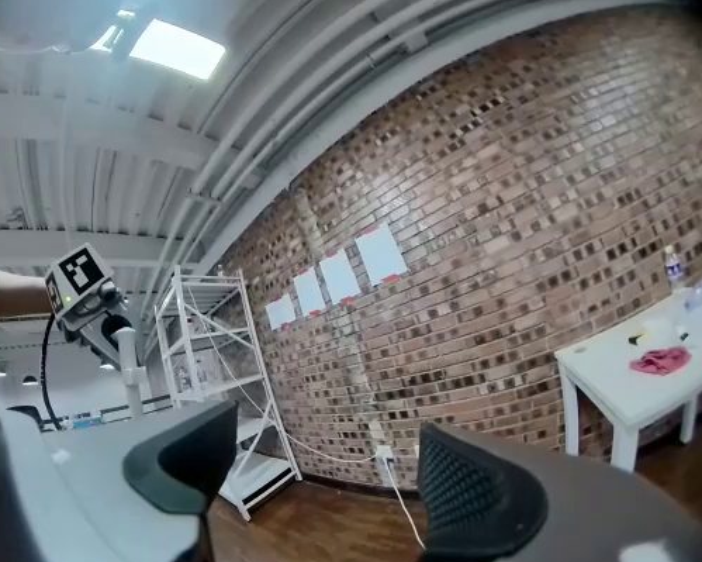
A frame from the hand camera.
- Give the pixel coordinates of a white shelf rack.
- x=215, y=372
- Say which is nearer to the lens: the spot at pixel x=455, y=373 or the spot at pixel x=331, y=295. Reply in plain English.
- In the depth comparison of the spot at pixel x=455, y=373 and the spot at pixel x=331, y=295, the closer one is the spot at pixel x=455, y=373.
